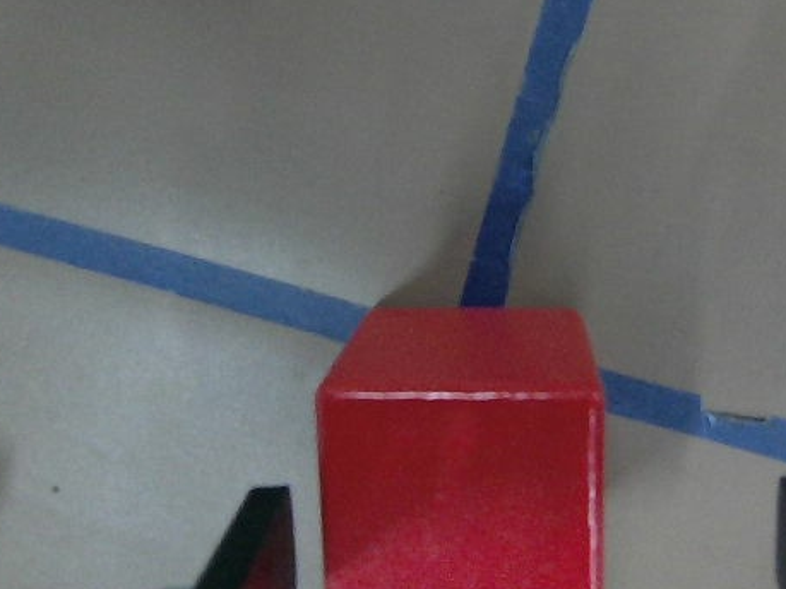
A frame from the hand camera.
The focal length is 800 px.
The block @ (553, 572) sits 0.9 inches from the gripper's fingertips.
